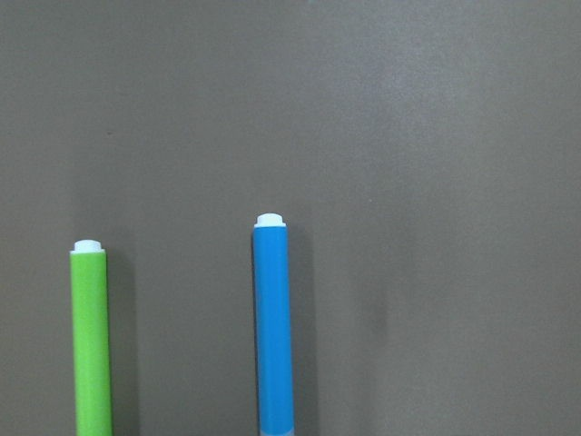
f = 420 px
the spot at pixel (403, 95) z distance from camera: 20.9 centimetres
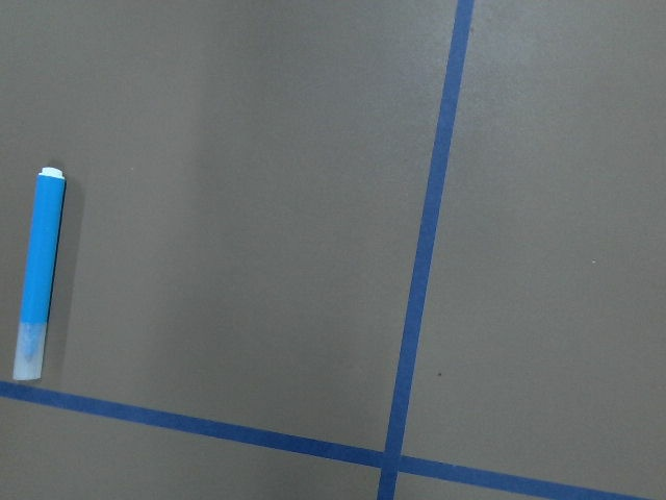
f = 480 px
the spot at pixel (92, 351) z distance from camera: 30.6 centimetres
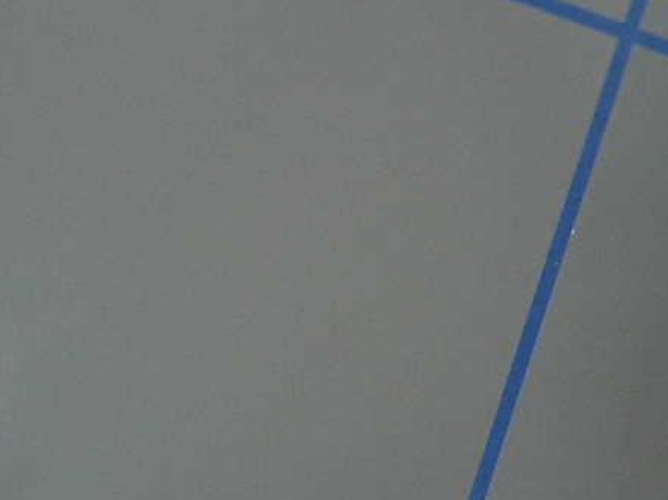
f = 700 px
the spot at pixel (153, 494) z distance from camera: 43.9 centimetres
